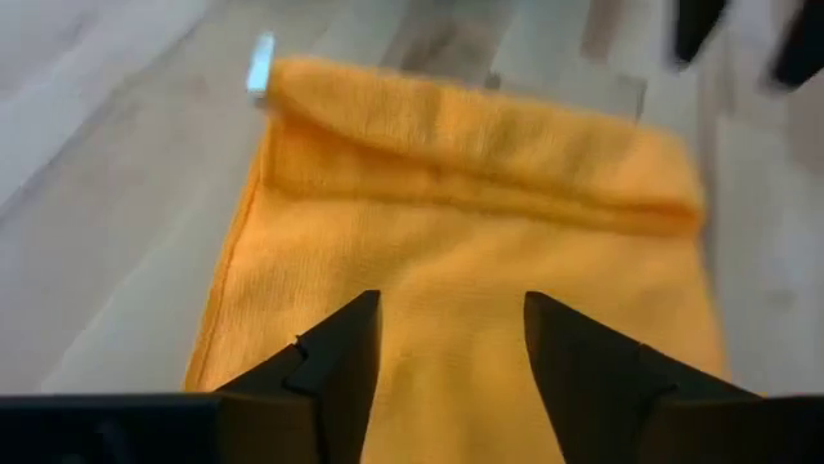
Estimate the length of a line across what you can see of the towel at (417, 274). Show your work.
Actual size ≈ 19.6 cm
Opposite edges: (229, 236), (719, 336)
Size in pixels = √((719 − 229)² + (336 − 236)²) = 500 px
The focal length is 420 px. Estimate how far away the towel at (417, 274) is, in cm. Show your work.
Distance = focal length × actual size ÷ size in pixels = 420 × 19.6 ÷ 500 = 16.5 cm
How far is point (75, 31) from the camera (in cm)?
19.0
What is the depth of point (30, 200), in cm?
15.1
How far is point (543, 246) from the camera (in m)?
0.169
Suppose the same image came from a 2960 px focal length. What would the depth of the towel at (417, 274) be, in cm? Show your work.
Distance = focal length × actual size ÷ size in pixels = 2960 × 19.6 ÷ 500 = 116.0 cm
